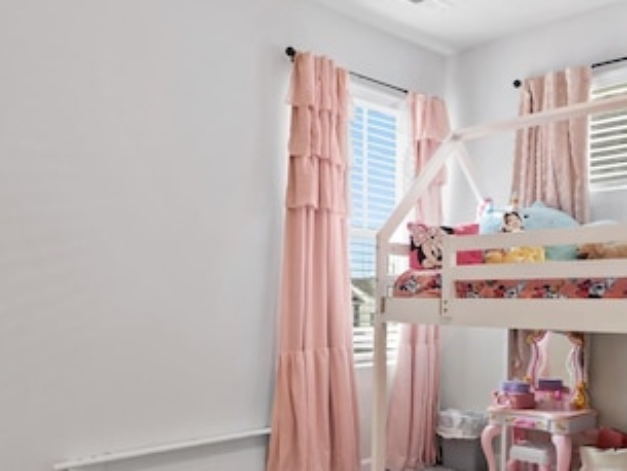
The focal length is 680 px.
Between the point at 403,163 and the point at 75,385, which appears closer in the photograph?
the point at 75,385

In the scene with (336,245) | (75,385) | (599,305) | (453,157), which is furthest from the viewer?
(453,157)

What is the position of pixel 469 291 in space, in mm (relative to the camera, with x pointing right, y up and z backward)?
(615, -219, -2594)

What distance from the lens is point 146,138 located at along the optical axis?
2.76m

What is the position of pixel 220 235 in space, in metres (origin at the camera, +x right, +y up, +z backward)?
(-0.38, -0.01, -2.96)

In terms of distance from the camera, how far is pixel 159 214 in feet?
9.11

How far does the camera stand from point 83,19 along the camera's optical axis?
104 inches

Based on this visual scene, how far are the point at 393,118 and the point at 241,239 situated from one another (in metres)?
1.25

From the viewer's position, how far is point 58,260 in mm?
2505

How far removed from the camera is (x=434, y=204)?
3689 mm

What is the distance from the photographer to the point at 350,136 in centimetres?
351

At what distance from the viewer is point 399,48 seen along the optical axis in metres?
3.75

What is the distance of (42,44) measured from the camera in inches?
100.0

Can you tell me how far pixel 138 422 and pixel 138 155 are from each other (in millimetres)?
1027

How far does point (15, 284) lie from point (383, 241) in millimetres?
1369

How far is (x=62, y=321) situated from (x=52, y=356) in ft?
0.42

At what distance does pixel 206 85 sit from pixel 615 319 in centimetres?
187

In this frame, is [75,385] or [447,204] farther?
[447,204]

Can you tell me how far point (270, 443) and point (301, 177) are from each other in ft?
3.90

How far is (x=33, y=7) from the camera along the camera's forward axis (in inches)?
99.9

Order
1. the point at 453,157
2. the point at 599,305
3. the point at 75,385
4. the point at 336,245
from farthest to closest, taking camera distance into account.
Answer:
the point at 453,157 → the point at 336,245 → the point at 75,385 → the point at 599,305

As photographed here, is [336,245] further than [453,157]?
No

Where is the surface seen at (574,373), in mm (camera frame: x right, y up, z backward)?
(1266, -664, -3111)
